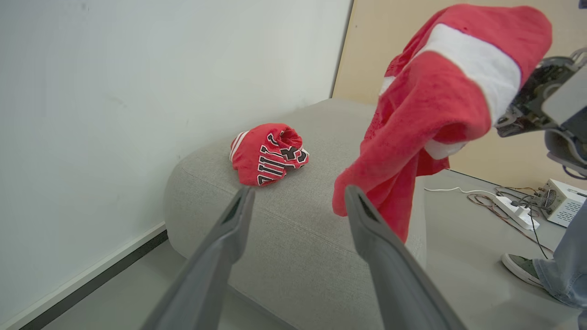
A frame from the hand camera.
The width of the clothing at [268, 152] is 148 millimetres.
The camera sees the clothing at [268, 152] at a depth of 401 millimetres.
